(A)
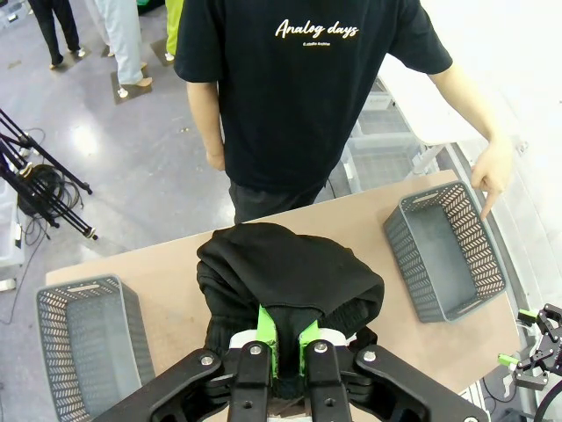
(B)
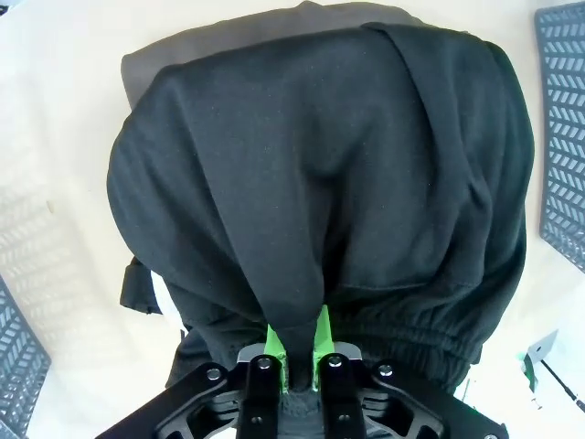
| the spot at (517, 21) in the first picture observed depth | 1.14 m |
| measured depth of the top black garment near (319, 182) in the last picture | 0.11 m |
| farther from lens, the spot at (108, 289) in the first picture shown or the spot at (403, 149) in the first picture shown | The spot at (403, 149) in the first picture shown |
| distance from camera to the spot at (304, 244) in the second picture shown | 0.11 m |
